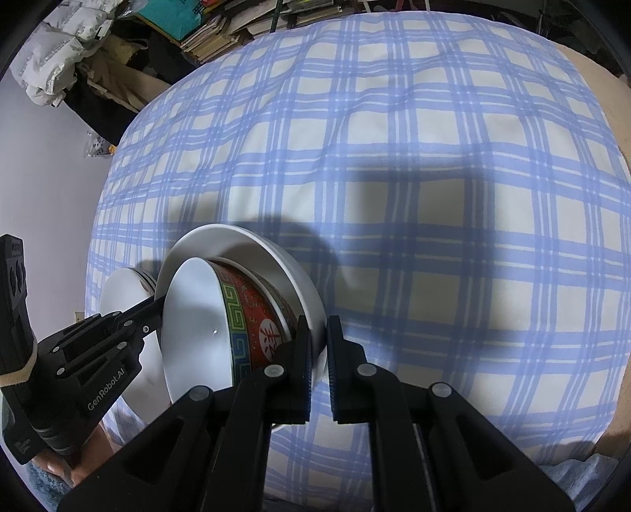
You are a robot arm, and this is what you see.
From the camera's point of view, which is nearer: the spot at (370, 227) or the spot at (475, 307)?
The spot at (475, 307)
Which has the lower depth value, the spot at (325, 464) or the spot at (347, 86)?
The spot at (325, 464)
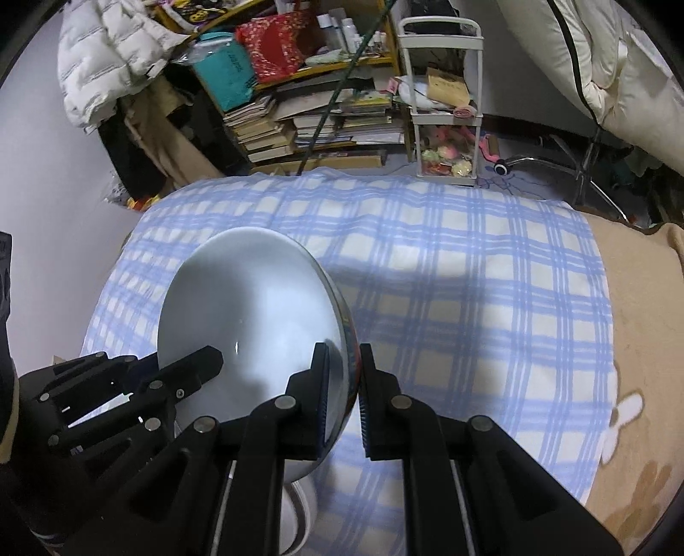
From the camera's point of view, which is nearer: the spot at (198, 359) or the spot at (447, 127)?
The spot at (198, 359)
Which has the lower depth value, the spot at (210, 215) or the spot at (509, 416)?
The spot at (509, 416)
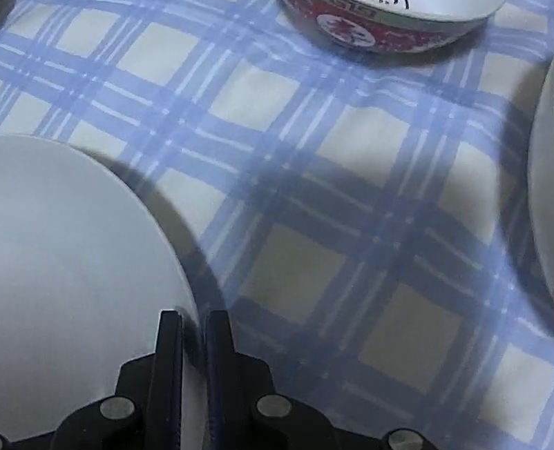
Which has the lower depth value, the spot at (106, 76) or the spot at (13, 384)?
The spot at (13, 384)
